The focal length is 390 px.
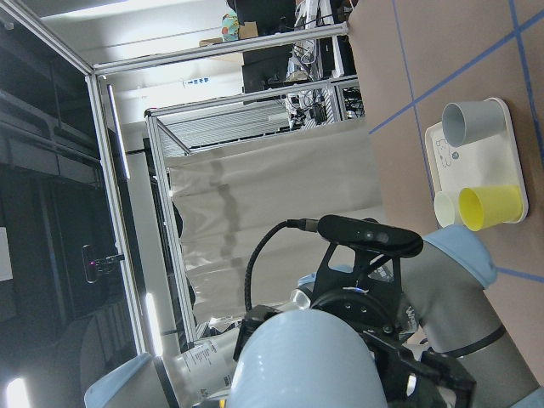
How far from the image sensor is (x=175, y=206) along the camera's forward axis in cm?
199.0

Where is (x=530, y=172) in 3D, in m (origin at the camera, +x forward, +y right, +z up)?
(0.631, 0.415, 0.049)

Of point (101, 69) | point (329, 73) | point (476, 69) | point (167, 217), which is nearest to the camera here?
point (476, 69)

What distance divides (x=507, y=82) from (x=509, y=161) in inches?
5.18

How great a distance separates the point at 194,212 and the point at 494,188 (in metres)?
1.513

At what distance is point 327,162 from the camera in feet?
6.404

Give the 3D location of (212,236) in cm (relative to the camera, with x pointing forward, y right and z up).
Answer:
(195.4, -29.9, -16.9)

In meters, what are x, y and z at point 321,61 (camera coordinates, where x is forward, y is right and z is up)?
(2.094, 0.259, 0.752)

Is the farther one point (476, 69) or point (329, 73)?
point (329, 73)

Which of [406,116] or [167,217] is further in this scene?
[167,217]

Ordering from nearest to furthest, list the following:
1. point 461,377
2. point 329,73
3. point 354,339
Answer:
point 354,339, point 461,377, point 329,73

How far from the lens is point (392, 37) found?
41.33 inches

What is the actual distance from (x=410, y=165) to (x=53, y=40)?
1.048 metres

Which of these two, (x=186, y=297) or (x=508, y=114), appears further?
(x=186, y=297)

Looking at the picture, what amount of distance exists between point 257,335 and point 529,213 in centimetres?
62.4

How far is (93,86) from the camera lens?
1.352 meters

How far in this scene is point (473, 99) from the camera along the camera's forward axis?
0.747 meters

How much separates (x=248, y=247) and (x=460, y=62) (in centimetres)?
136.2

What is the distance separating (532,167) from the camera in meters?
0.625

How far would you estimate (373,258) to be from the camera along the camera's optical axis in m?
0.317

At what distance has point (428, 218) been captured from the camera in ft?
3.417

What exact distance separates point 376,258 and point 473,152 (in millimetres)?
574

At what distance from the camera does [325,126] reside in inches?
76.77
